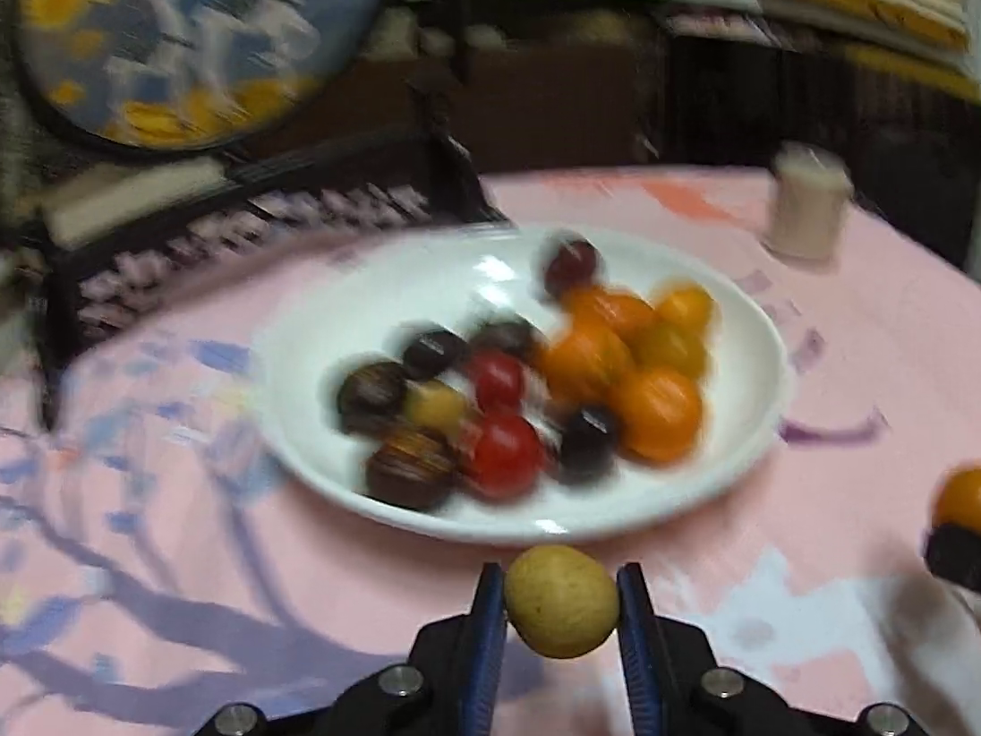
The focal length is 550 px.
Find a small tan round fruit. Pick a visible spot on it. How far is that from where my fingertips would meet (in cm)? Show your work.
Where the fingertips would meet: pixel (557, 580), depth ≈ 13.1 cm
Small tan round fruit: pixel (560, 601), depth ≈ 10.8 cm
Forward = object depth - fingertip depth = 10.8 - 13.1 = -2.3 cm
Right of the fingertips ≈ 0.1 cm
Down from the fingertips ≈ -0.1 cm
Total distance = √(forward² + right² + down²) = √((-2.3)² + 0.1² + (-0.1)²) = 2.3 cm
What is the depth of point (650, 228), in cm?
44.9
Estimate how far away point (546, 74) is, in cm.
93.4
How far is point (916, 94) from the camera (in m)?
1.252
